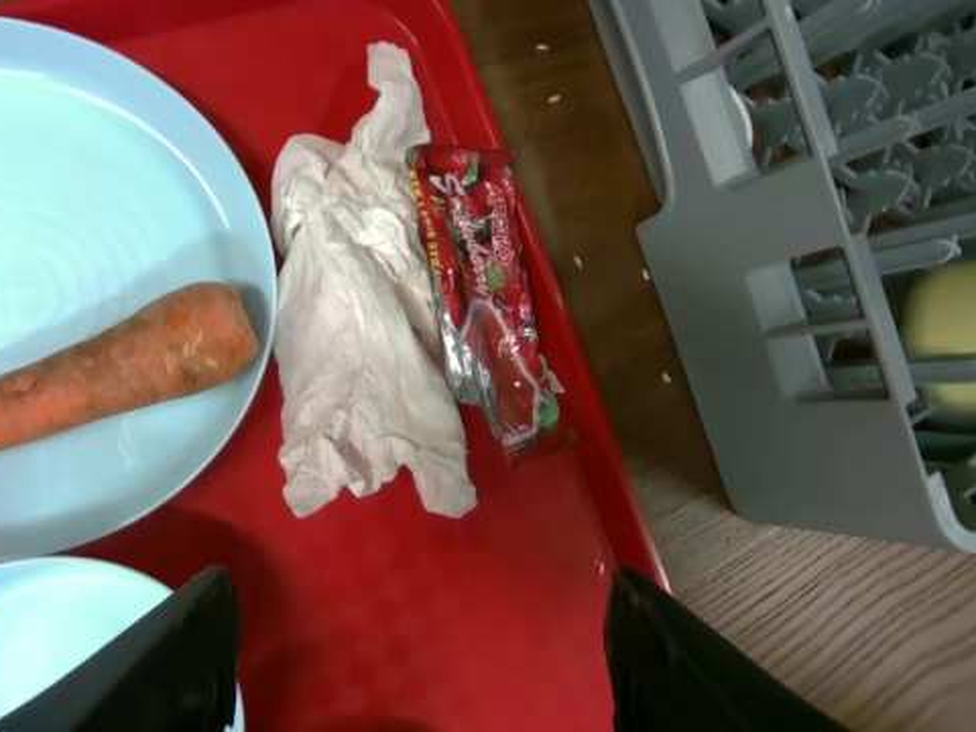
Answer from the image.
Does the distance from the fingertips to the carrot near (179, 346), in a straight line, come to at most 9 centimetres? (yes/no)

no

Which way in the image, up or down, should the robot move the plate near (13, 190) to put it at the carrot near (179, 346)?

down

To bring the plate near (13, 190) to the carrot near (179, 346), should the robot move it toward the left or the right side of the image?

right

